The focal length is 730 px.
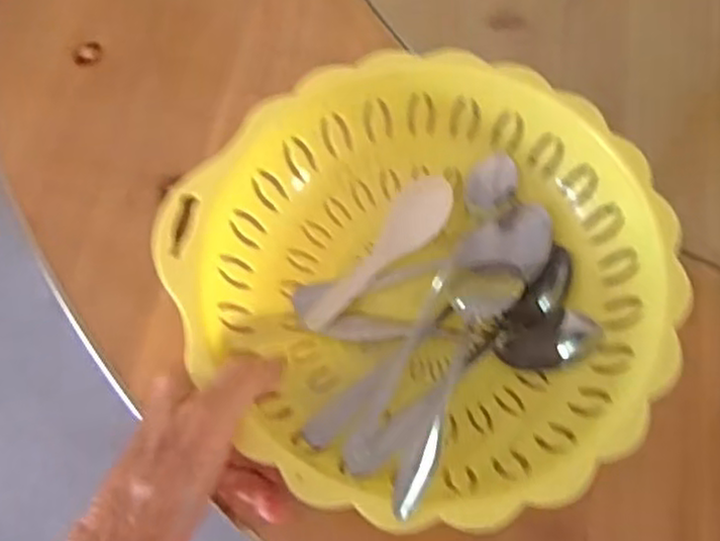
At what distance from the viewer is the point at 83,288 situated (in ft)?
1.438

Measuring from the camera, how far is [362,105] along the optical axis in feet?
1.393

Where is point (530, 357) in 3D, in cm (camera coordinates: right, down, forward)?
(9.6, 4.8, 40.8)

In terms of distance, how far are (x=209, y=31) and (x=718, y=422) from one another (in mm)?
404

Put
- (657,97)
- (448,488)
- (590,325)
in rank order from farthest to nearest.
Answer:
(657,97), (590,325), (448,488)

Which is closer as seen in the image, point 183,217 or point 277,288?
point 183,217

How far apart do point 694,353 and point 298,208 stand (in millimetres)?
241

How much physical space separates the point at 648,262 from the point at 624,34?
0.193 metres

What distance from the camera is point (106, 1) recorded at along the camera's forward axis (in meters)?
0.518

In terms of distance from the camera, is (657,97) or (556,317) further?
(657,97)

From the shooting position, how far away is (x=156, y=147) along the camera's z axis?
479 millimetres

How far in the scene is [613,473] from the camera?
0.386 metres

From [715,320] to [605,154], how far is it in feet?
0.383

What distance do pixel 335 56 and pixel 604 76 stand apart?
0.591 feet

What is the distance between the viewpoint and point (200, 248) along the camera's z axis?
1.245 ft

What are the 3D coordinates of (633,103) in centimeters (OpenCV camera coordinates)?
(17.6, -10.7, 46.4)

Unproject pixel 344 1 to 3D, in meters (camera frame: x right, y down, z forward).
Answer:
(-0.010, -0.189, 0.510)

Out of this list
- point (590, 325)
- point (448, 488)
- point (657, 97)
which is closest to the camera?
point (448, 488)

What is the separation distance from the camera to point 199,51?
0.503 m

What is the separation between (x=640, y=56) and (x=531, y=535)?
311mm

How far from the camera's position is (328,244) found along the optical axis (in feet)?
1.436

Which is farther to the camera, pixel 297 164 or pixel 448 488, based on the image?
pixel 297 164

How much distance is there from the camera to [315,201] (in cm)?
43.8
